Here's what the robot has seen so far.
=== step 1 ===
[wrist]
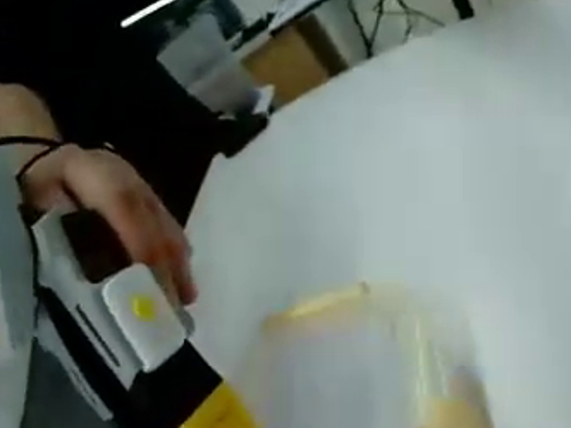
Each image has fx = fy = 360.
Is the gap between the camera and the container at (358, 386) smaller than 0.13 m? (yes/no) no
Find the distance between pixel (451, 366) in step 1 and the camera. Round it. I'd estimate 0.17 m.
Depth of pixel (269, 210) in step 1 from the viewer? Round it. The camera is 0.41 m from pixel (269, 210) in step 1.
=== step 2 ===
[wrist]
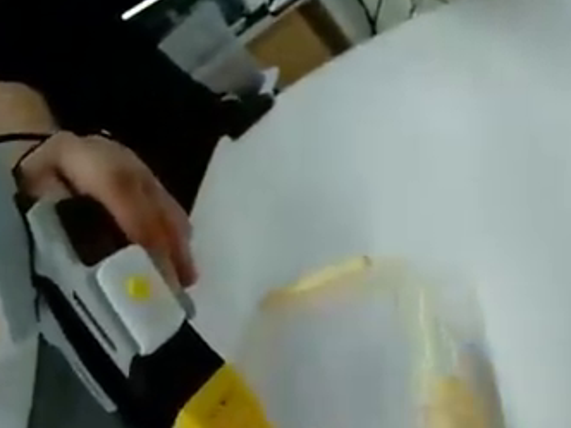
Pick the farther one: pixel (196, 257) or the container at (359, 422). I think pixel (196, 257).
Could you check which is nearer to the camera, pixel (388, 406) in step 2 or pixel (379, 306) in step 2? The nearer one is pixel (388, 406) in step 2.
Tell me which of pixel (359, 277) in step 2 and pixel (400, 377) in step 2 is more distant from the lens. Pixel (359, 277) in step 2 is more distant.
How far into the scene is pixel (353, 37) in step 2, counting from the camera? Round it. Roughly 2.02 m from the viewpoint.
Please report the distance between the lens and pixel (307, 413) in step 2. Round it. Looks like 0.21 m.
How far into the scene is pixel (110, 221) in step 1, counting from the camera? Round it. Close to 0.13 m.
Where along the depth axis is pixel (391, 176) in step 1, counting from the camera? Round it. Approximately 0.31 m.
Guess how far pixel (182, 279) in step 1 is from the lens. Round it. 0.14 m.
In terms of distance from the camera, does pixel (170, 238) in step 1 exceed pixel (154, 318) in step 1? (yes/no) yes
